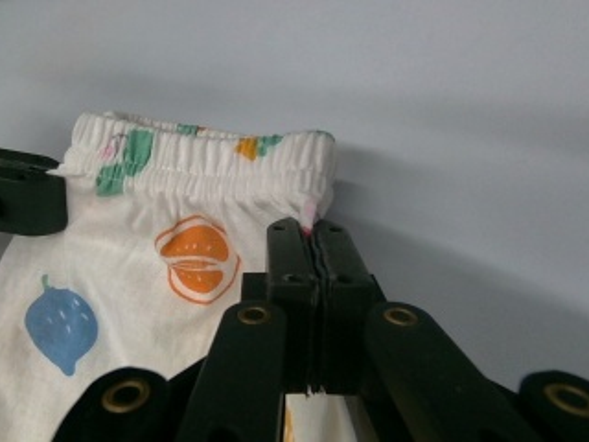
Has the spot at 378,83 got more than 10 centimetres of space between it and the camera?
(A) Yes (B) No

(A) Yes

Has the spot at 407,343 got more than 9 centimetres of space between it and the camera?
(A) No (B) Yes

(A) No

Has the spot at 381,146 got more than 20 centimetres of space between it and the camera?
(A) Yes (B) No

(B) No

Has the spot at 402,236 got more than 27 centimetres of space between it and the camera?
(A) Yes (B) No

(B) No

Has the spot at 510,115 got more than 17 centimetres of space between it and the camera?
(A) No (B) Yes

(A) No

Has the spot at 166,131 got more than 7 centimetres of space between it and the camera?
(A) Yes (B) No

(A) Yes

